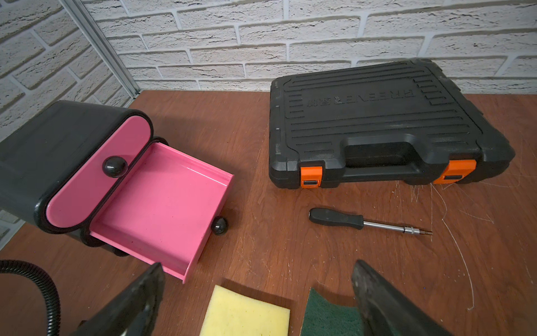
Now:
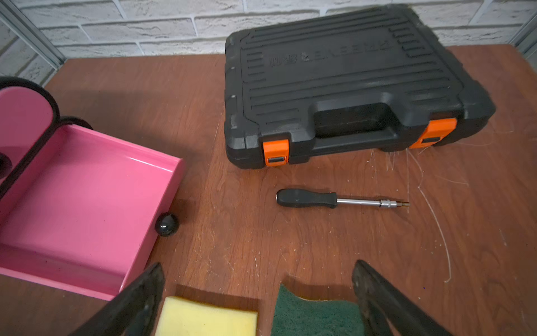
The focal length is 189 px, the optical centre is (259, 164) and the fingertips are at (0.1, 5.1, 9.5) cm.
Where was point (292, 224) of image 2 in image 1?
[322, 239]
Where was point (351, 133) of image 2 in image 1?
[377, 166]
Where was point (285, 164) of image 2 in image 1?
[317, 187]
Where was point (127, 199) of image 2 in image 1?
[190, 202]
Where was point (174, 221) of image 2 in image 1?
[225, 223]
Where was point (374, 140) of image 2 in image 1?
[398, 173]
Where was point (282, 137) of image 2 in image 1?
[317, 164]
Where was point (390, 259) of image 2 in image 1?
[413, 281]
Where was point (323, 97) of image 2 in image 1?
[353, 134]
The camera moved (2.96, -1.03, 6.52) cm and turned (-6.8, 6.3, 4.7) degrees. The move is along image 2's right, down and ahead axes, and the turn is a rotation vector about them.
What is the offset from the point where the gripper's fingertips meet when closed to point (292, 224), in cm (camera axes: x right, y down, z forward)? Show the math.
Same point in image 1: (322, 239)
Lens distortion: small, but non-square pixels can throw off triangulation
Depth ≈ 27.8 cm
Right of the camera ≈ 5.0 cm
Down from the camera ≈ 8.1 cm
Offset = (right, down, depth) - fingertips = (5.0, 8.1, 27.8) - (0.1, 5.1, 9.5) = (4.9, 3.0, 18.3) cm
Would closing now pinch that exact spot? no
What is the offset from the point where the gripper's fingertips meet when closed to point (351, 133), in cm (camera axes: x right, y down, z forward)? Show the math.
Same point in image 1: (377, 166)
Lens distortion: small
Corrected for the turn = (377, 166) rotated by (6.8, -6.3, -4.7) degrees = (350, 136)
Parallax in y = 136 - 133 = 3 px, too small to triangulate
Depth ≈ 29.4 cm
Right of the camera ≈ 14.5 cm
Down from the camera ≈ -4.6 cm
Offset = (right, down, depth) - fingertips = (14.5, -4.6, 29.4) - (0.1, 5.1, 9.5) = (14.4, -9.7, 19.9) cm
Would closing now pinch that exact spot? no
